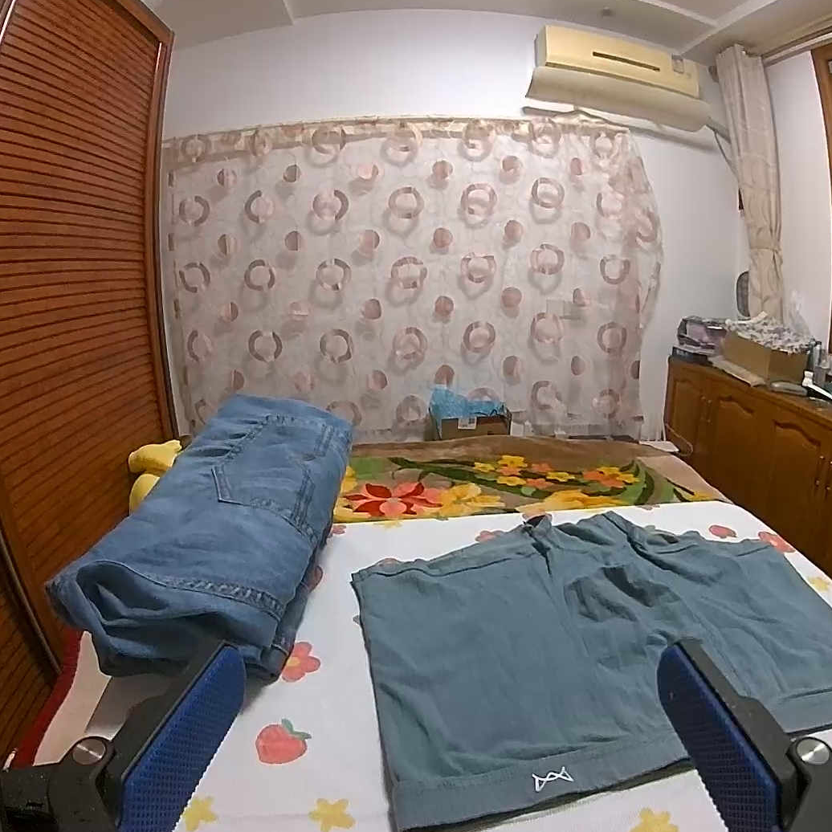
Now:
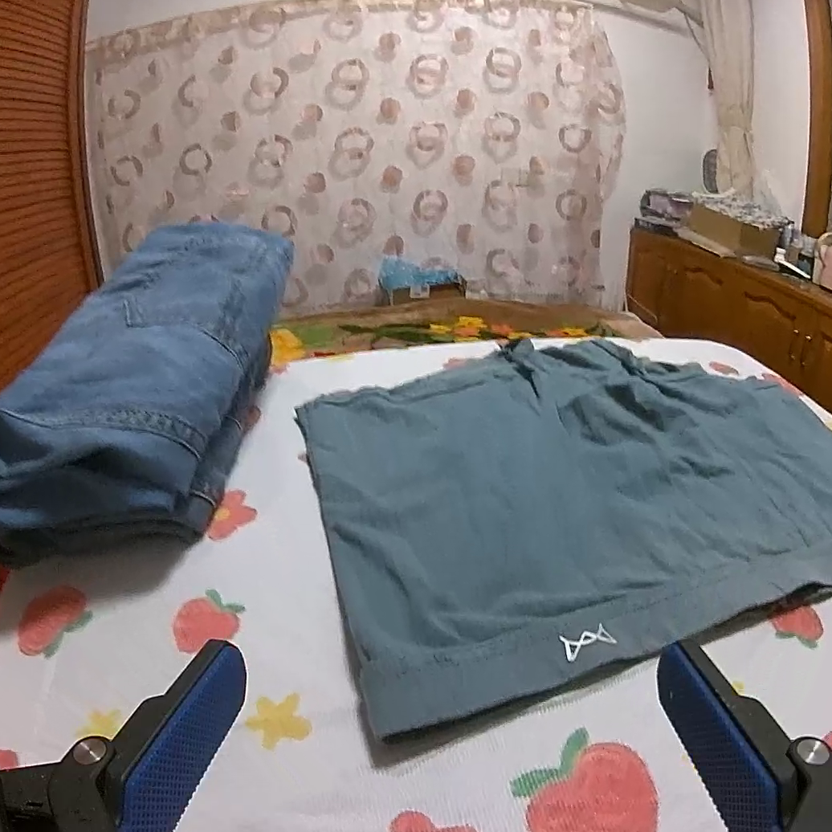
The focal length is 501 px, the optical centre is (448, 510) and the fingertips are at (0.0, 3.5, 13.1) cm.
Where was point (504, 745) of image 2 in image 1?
out of view
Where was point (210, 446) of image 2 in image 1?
[286, 611]
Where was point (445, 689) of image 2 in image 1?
[448, 804]
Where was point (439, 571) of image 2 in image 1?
[454, 723]
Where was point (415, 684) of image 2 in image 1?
[428, 799]
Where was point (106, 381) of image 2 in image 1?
[206, 550]
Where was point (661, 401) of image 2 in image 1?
[650, 579]
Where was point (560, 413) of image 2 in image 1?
[565, 591]
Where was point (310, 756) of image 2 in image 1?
out of view
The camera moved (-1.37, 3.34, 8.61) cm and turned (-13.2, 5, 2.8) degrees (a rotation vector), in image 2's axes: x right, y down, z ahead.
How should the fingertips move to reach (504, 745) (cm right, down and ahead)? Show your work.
Same point in image 1: out of view, so can't triangulate
Depth by eye ≈ 15.7 cm
Right of the camera ≈ 1.9 cm
Down from the camera ≈ 8.0 cm
Offset = (right, down, depth) − fingertips = (1.9, 8.0, 15.7) − (0.0, 3.5, 13.1) = (1.9, 4.5, 2.6) cm
Between the fingers? no
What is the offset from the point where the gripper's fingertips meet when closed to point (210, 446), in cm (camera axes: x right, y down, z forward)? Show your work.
Same point in image 1: (286, 611)
Lens distortion: too large to triangulate
Depth by eye ≈ 25.0 cm
Right of the camera ≈ -13.0 cm
Down from the camera ≈ -3.5 cm
Offset = (right, down, depth) − fingertips = (-13.0, -3.5, 25.0) − (0.0, 3.5, 13.1) = (-13.0, -7.0, 11.9) cm
Between the fingers? no
